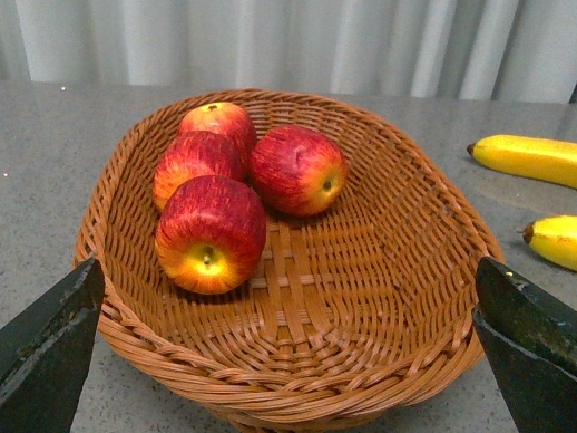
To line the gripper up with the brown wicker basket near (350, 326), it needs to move 55 mm to the right.
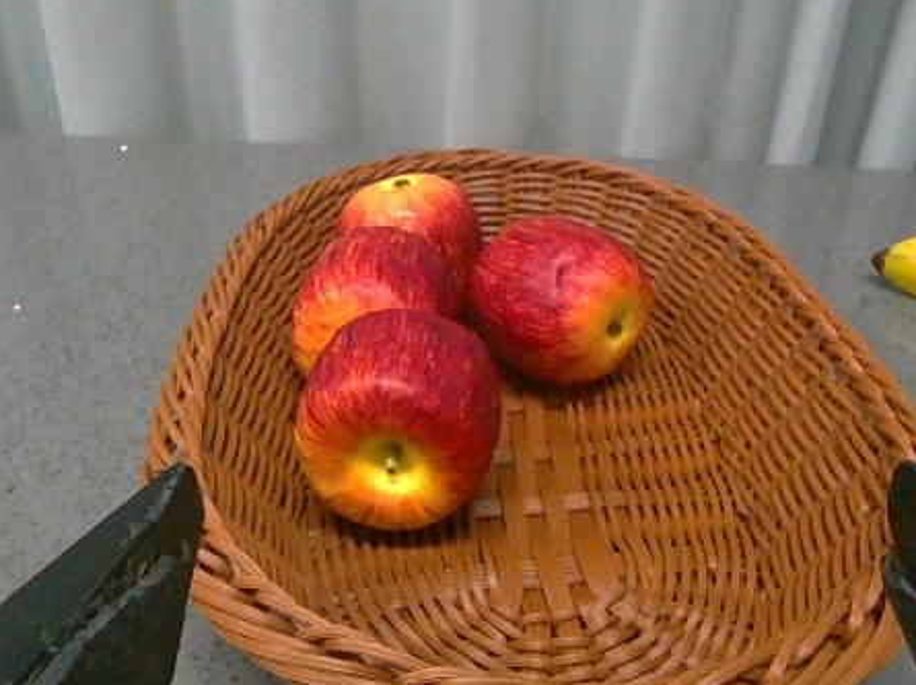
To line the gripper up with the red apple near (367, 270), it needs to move 42 mm to the left.
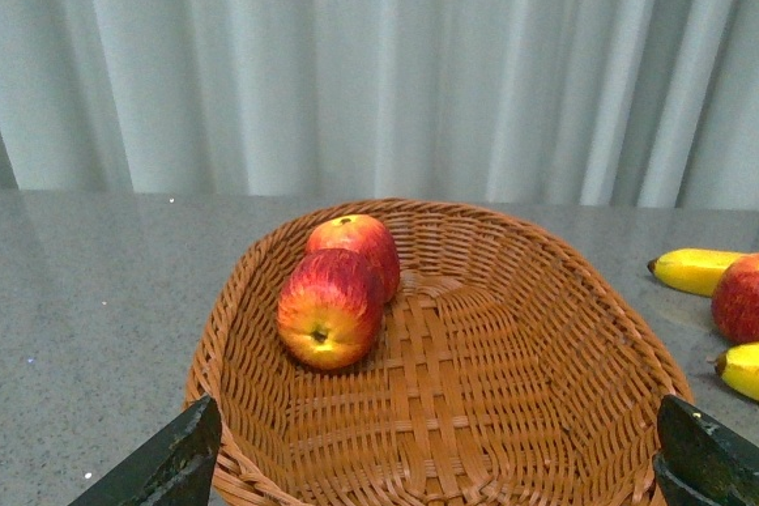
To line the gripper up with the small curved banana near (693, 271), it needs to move 259 mm to the right.
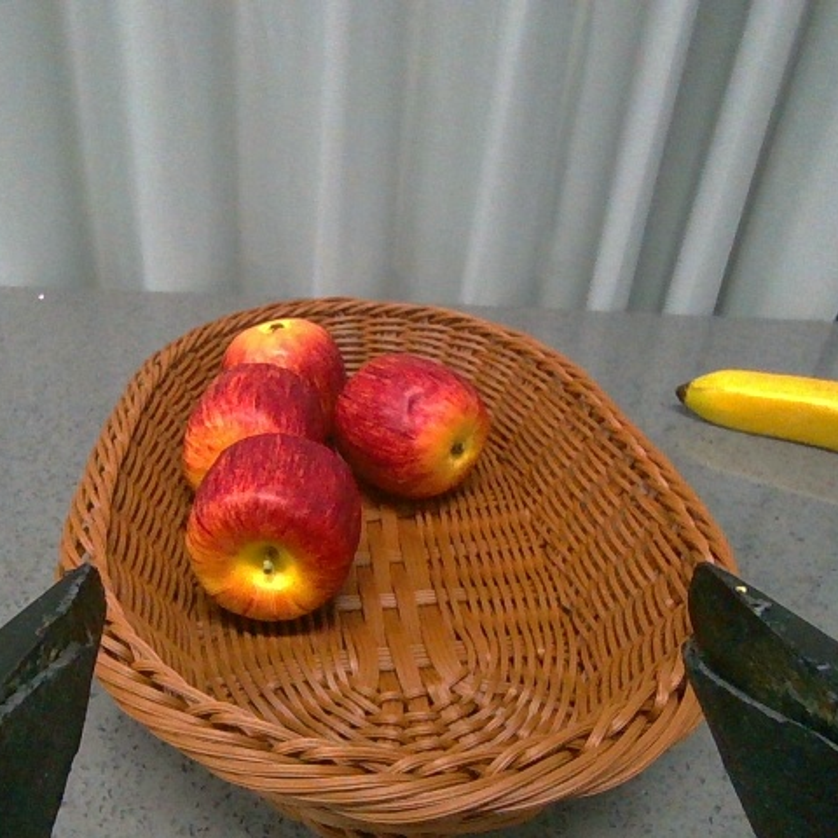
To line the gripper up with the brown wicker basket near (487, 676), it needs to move 53 mm to the right.
